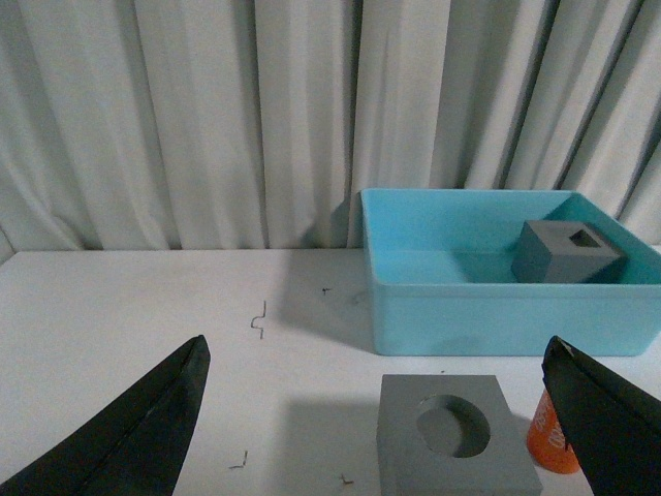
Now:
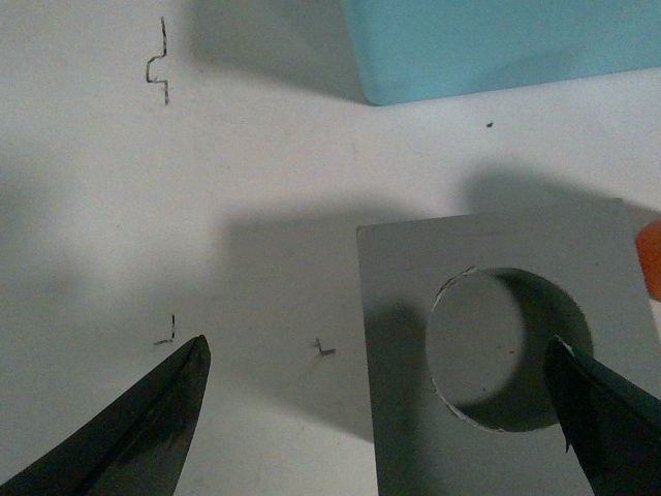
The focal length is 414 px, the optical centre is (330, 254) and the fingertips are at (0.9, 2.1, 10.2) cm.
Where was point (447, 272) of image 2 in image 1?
[424, 393]
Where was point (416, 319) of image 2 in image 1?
[411, 409]
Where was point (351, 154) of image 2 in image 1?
[366, 376]
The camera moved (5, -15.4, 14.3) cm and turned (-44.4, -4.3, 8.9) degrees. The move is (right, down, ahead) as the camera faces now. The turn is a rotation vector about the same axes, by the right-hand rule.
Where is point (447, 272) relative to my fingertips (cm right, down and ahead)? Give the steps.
Match in image 1: (424, 393)
Lens distortion: small
With the camera's turn undone = (424, 393) rotated by (44.4, 4.3, -8.9) degrees = (461, 32)
Shift in y = 32 − 272 = -240 px
Pixels from centre = 32 − 254 = -222 px
Depth = (focal length × move down − pixels from centre × move ahead) ÷ shift = (414 × (-15.4) − (-222) × 14.3) ÷ (-240) = (-6375.6 − (-3174.6)) ÷ (-240) = -3201 ÷ (-240) = 13.3 cm
Right of the camera = (x − centre x) × depth ÷ focal length = (447 − 330) × 13.3 ÷ 414 = 3.8 cm
Down from the camera = (y − centre y) × depth ÷ focal length = (272 − 254) × 13.3 ÷ 414 = 0.6 cm
Offset = (right, down, depth) − fingertips = (3.8, 0.6, 13.3) − (0.9, 2.1, 10.2) = (2.9, -1.5, 3.1) cm
Between the fingers? no
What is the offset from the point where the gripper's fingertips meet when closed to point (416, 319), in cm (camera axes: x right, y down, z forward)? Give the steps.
Match in image 1: (411, 409)
Lens distortion: small
With the camera's turn undone = (411, 409) rotated by (44.4, 4.3, -8.9) degrees = (446, 53)
Shift in y = 53 − 319 = -266 px
Pixels from centre = 53 − 254 = -201 px
Depth = (focal length × move down − pixels from centre × move ahead) ÷ shift = (414 × (-15.4) − (-201) × 14.3) ÷ (-266) = (-6375.6 − (-2874.3)) ÷ (-266) = -3501.3 ÷ (-266) = 13.2 cm
Right of the camera = (x − centre x) × depth ÷ focal length = (416 − 330) × 13.2 ÷ 414 = 2.7 cm
Down from the camera = (y − centre y) × depth ÷ focal length = (319 − 254) × 13.2 ÷ 414 = 2.1 cm
Offset = (right, down, depth) − fingertips = (2.7, 2.1, 13.2) − (0.9, 2.1, 10.2) = (1.8, 0.0, 3.0) cm
Between the fingers? no
